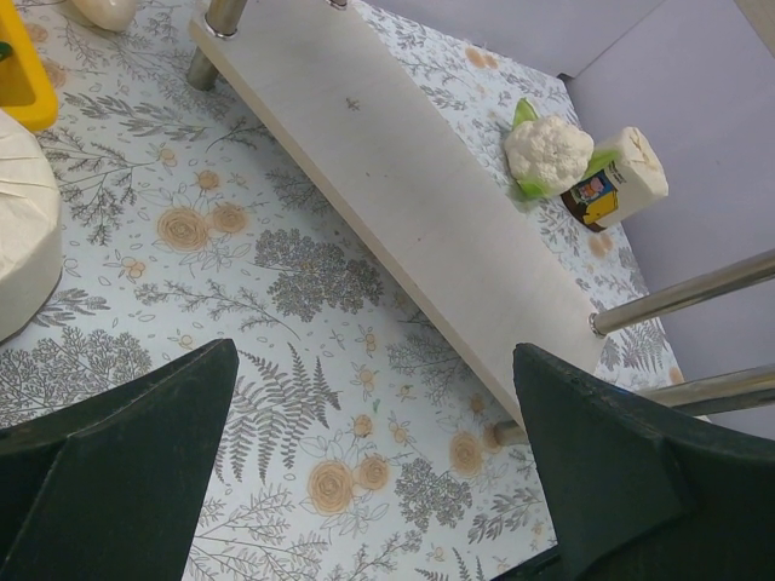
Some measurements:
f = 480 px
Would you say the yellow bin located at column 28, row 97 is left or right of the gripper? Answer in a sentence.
In this image, the yellow bin sits on the gripper's left.

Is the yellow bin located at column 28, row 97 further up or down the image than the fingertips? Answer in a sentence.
The yellow bin located at column 28, row 97 is further up in the image.

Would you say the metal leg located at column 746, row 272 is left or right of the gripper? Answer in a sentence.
In this image, the metal leg located at column 746, row 272 sits on the gripper's right.

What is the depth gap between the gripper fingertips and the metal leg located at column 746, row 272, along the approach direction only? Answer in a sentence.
Projected onto the approach axis, the distance from the fingertips to the metal leg located at column 746, row 272 comes to 19.8 centimeters.

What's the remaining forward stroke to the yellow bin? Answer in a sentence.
Along the tool axis, the yellow bin sits beyond the tool tip by 20.9 centimeters.

